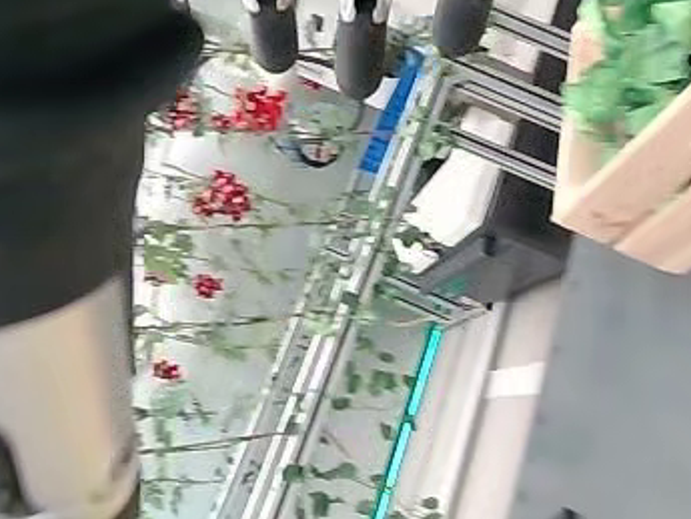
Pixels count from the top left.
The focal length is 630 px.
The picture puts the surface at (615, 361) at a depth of 782 millimetres.
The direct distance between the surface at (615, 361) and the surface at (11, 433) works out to 797 millimetres.
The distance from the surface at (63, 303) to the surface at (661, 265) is 746 millimetres.
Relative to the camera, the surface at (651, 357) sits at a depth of 721 millimetres.
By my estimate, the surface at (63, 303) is 64 millimetres from the camera.
